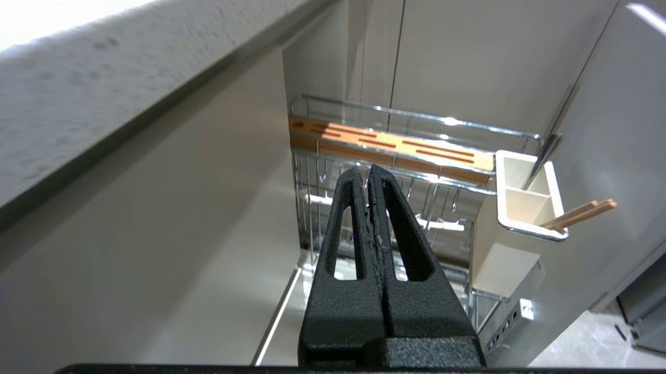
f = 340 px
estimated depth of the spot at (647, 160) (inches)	14.3
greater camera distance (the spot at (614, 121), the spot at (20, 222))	spot at (614, 121)
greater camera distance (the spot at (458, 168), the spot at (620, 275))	spot at (458, 168)
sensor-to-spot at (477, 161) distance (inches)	20.2
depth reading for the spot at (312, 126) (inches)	23.0
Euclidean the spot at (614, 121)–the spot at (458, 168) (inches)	8.0
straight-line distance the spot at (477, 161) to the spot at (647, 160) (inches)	7.6
